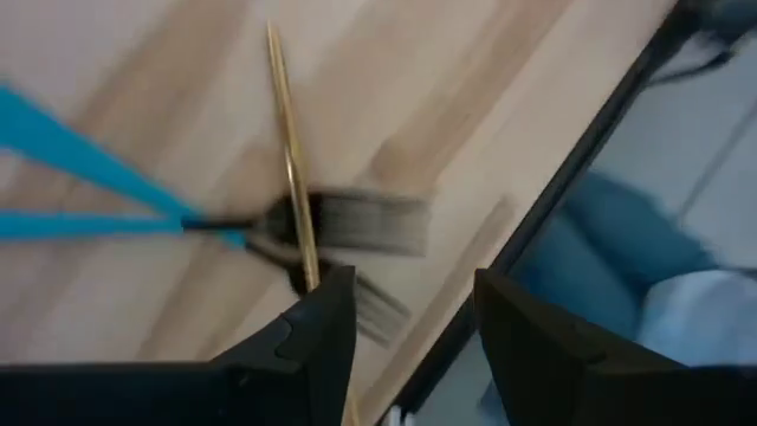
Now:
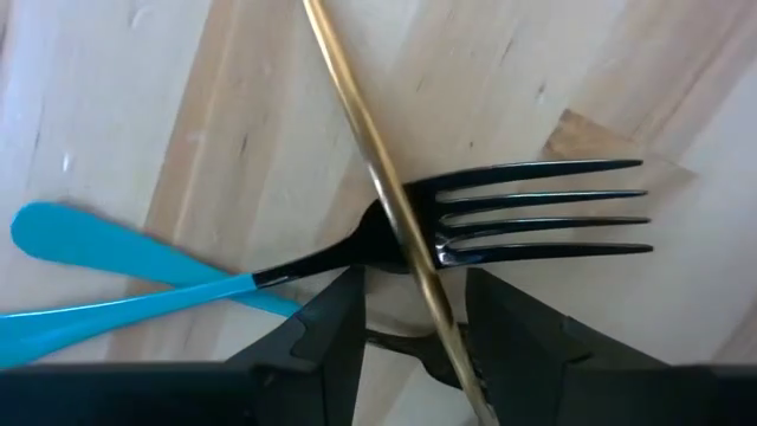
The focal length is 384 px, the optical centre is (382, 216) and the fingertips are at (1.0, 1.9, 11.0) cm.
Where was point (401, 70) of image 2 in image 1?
[306, 87]
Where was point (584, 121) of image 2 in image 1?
[394, 148]
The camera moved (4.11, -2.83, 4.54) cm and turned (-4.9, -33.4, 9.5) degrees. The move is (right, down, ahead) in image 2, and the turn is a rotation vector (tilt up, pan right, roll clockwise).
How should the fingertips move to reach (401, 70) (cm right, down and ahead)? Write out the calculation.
Match in image 1: (306, 87)
Lens distortion: small
With the camera's turn undone = (306, 87) rotated by (4.9, 33.4, -9.5) degrees = (513, 38)
Shift in x = 513 − 401 = 112 px
Pixels from centre = 513 − 382 = 131 px
Depth = (focal length × move right − pixels from centre × move ahead) / shift = (384 × 4.11 − 131 × 4.54) / 112 = (1578.24 − 594.74) / 112 = 983.5 / 112 = 8.8 cm
Right of the camera = (x − centre x) × depth / focal length = (401 − 382) × 8.8 / 384 = 0.4 cm
Down from the camera = (y − centre y) × depth / focal length = (70 − 216) × 8.8 / 384 = -3.3 cm
From the fingertips = (right, down, depth) − fingertips = (0.4, -3.3, 8.8) − (1.0, 1.9, 11.0) = (-0.6, -5.2, -2.2) cm
Would the fingertips close on that exact spot? no
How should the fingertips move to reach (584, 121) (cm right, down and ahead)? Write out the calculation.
Match in image 1: (394, 148)
Lens distortion: small
With the camera's turn undone = (394, 148) rotated by (4.9, 33.4, -9.5) degrees = (636, 71)
Shift in x = 636 − 584 = 52 px
Pixels from centre = 636 − 382 = 254 px
Depth = (focal length × move right − pixels from centre × move ahead) / shift = (384 × 4.11 − 254 × 4.54) / 52 = (1578.24 − 1153.16) / 52 = 425.08 / 52 = 8.2 cm
Right of the camera = (x − centre x) × depth / focal length = (584 − 382) × 8.2 / 384 = 4.3 cm
Down from the camera = (y − centre y) × depth / focal length = (121 − 216) × 8.2 / 384 = -2.0 cm
From the fingertips = (right, down, depth) − fingertips = (4.3, -2.0, 8.2) − (1.0, 1.9, 11.0) = (3.3, -3.9, -2.8) cm
Would the fingertips close on that exact spot? no
